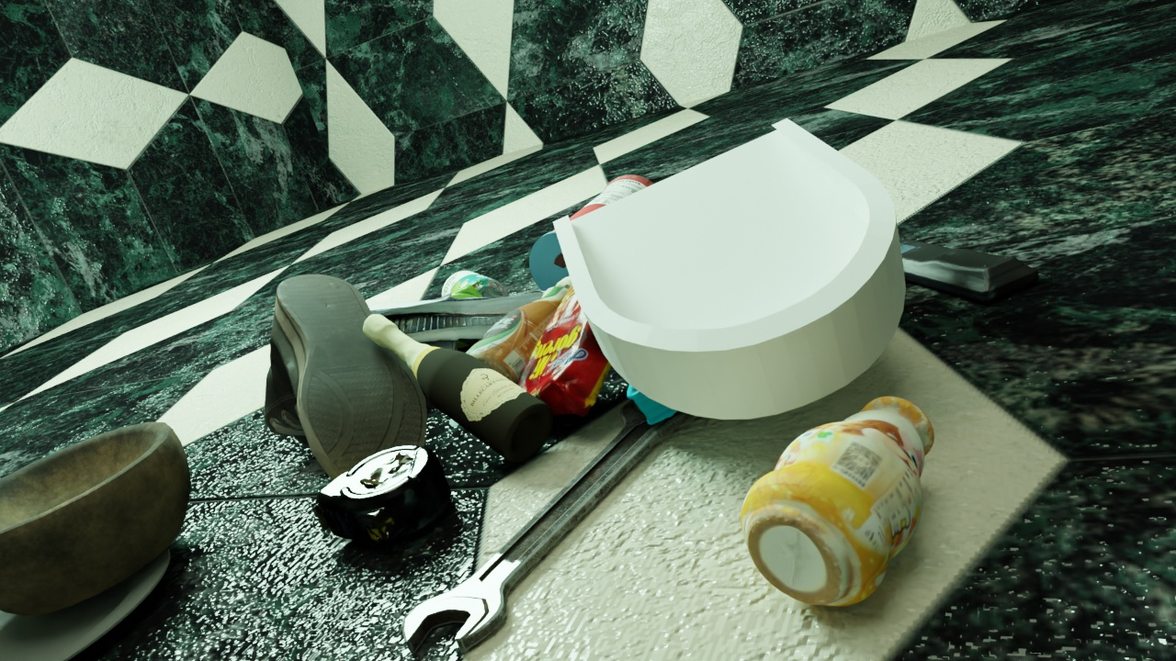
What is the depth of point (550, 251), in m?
0.928
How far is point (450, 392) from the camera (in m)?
0.592
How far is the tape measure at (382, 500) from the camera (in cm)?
54.0
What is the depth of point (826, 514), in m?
0.340
